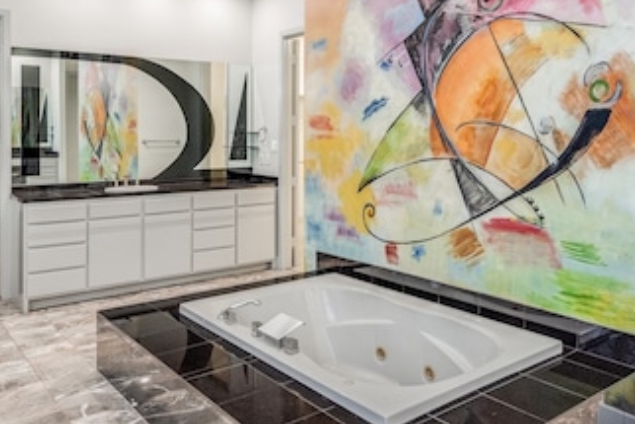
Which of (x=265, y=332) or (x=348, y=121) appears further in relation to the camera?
(x=348, y=121)

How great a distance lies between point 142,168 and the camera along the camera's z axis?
542 centimetres

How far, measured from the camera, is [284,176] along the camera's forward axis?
18.3ft

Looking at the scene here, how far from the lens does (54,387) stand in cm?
322

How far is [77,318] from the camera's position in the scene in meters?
4.32

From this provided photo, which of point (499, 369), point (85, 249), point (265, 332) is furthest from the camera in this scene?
point (85, 249)

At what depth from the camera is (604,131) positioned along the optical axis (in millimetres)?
2486

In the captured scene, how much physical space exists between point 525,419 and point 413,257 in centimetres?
154

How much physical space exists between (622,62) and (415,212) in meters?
1.38

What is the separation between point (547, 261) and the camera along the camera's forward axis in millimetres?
2759

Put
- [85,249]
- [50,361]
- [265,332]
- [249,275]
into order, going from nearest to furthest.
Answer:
[265,332] → [50,361] → [85,249] → [249,275]

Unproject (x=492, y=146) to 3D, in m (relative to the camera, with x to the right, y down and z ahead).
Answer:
(0.85, -0.32, 2.95)

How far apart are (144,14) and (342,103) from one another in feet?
7.81

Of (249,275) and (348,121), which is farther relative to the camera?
(249,275)

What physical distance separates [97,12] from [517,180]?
12.4 ft

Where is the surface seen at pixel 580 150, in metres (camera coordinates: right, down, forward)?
(1.12, -0.26, 2.58)

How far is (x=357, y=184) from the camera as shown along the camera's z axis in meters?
3.78

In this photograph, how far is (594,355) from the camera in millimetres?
2500

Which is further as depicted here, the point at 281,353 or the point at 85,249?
the point at 85,249

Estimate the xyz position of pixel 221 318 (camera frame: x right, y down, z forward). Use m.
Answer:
(-0.43, 0.47, 2.91)

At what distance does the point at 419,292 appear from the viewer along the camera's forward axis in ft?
11.0

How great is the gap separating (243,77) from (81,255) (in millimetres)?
2198

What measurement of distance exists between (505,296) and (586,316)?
41 centimetres
